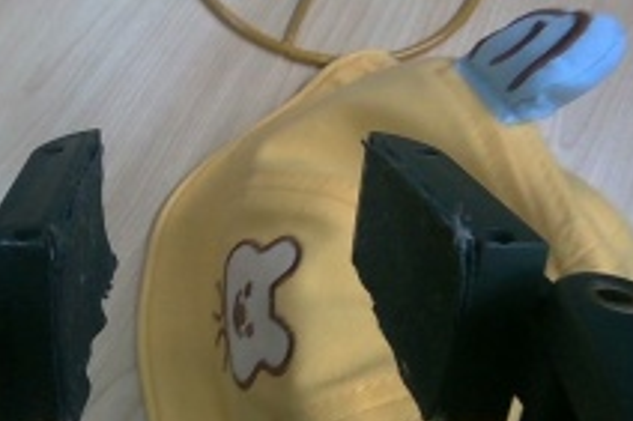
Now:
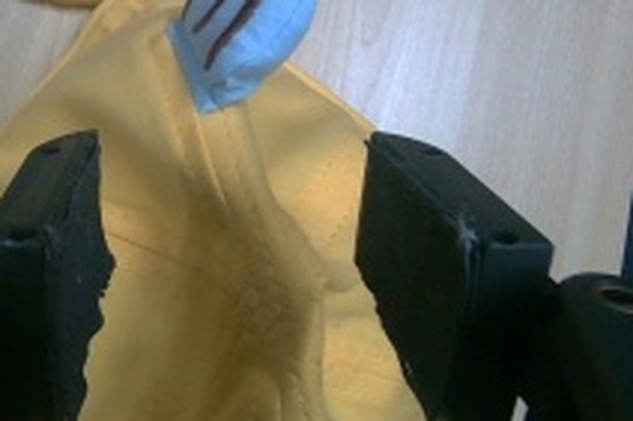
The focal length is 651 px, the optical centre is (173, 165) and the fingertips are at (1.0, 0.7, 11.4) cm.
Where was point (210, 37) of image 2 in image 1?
[519, 64]
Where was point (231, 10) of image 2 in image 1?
[544, 44]
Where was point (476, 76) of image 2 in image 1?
out of view
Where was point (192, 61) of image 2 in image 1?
[487, 86]
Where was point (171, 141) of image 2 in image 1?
[471, 142]
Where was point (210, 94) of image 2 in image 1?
[513, 109]
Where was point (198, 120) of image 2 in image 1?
[500, 129]
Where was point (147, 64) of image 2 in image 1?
[438, 86]
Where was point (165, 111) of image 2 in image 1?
[465, 120]
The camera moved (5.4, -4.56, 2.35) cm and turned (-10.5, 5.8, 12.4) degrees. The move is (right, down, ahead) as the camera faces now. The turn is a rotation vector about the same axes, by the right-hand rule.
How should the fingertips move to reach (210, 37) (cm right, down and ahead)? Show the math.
Match in image 1: (519, 64)
Lens distortion: small
With the camera's turn undone = (519, 64) rotated by (10.5, -5.8, -12.4) degrees = (413, -122)
Shift in x = 413 - 210 = 203 px
Pixels from centre = 413 - 173 = 240 px
Depth = (focal length × move right - pixels from centre × move ahead) / shift = (651 × 5.4 - 240 × 2.35) / 203 = (3515.4 - 564) / 203 = 2951.4 / 203 = 14.5 cm
Right of the camera = (x - centre x) × depth / focal length = (210 - 173) × 14.5 / 651 = 0.8 cm
Down from the camera = (y - centre y) × depth / focal length = (37 - 165) × 14.5 / 651 = -2.9 cm
From the fingertips = (right, down, depth) - fingertips = (0.8, -2.9, 14.5) - (1.0, 0.7, 11.4) = (-0.2, -3.6, 3.1) cm
If I closed now, would that point be between the fingertips? no
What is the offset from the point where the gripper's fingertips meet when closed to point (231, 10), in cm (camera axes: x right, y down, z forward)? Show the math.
Match in image 1: (544, 44)
Lens distortion: small
With the camera's turn undone = (544, 44) rotated by (10.5, -5.8, -12.4) degrees = (434, -148)
Shift in x = 434 - 231 = 203 px
Pixels from centre = 434 - 173 = 261 px
Depth = (focal length × move right - pixels from centre × move ahead) / shift = (651 × 5.4 - 261 × 2.35) / 203 = (3515.4 - 613.35) / 203 = 2902.05 / 203 = 14.3 cm
Right of the camera = (x - centre x) × depth / focal length = (231 - 173) × 14.3 / 651 = 1.3 cm
Down from the camera = (y - centre y) × depth / focal length = (10 - 165) × 14.3 / 651 = -3.4 cm
From the fingertips = (right, down, depth) - fingertips = (1.3, -3.4, 14.3) - (1.0, 0.7, 11.4) = (0.3, -4.1, 2.9) cm
If I closed now, would that point be between the fingertips? no
